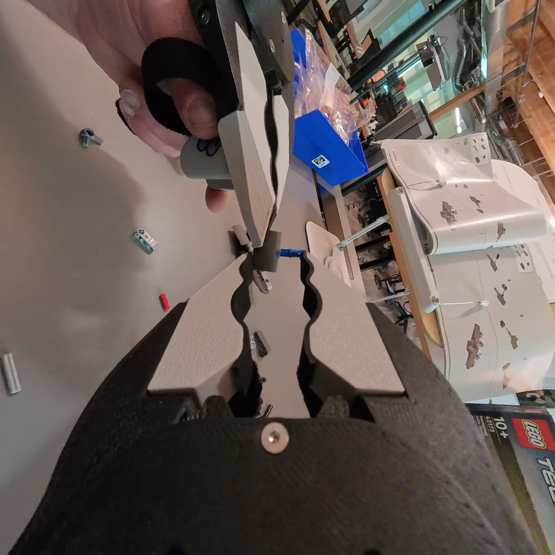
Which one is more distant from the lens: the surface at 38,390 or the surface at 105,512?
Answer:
The surface at 38,390.
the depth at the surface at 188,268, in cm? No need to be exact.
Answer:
25 centimetres.
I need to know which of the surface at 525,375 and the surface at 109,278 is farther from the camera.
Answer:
The surface at 525,375.
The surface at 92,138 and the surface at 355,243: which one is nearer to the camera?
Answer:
The surface at 92,138.
